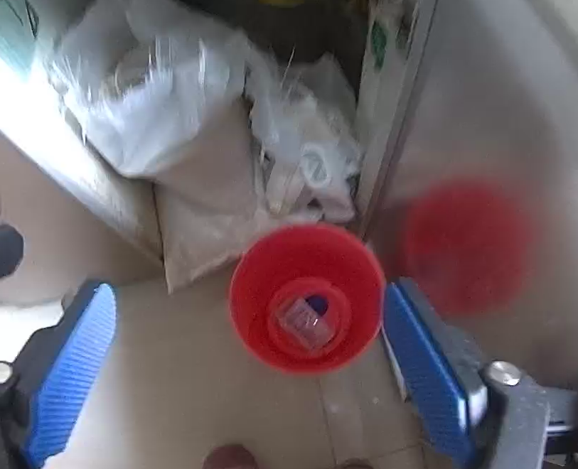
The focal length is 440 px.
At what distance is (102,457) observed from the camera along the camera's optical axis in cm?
73.8

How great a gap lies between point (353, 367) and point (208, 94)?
0.586 metres

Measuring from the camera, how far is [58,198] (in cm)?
42.6

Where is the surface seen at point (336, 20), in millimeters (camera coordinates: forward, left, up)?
(477, -62, 256)

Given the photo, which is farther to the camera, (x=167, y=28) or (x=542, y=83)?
(x=167, y=28)

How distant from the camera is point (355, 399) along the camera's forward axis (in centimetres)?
76.1

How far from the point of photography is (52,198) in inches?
16.63

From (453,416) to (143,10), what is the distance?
1.504 ft

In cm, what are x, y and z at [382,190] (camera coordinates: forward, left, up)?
(54.2, -11.9, 5.5)

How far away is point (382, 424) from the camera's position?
74.3cm

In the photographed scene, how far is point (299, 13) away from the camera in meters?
0.478

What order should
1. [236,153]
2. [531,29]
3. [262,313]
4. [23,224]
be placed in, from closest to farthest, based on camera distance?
[531,29]
[23,224]
[236,153]
[262,313]

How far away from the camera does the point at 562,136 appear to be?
16.6 centimetres

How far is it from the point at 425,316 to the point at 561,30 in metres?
0.132

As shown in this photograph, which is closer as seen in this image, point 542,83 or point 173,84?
point 542,83

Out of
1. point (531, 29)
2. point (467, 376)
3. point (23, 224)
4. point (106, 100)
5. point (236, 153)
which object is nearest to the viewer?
point (467, 376)

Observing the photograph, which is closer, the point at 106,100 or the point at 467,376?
the point at 467,376

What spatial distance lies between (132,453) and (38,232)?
50.8cm

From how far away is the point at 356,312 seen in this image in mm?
704

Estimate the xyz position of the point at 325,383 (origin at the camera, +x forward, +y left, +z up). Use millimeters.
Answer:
(775, -70, -279)

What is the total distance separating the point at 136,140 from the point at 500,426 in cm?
44.3

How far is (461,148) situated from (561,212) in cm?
11.7

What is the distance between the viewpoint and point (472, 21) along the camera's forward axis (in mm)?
207
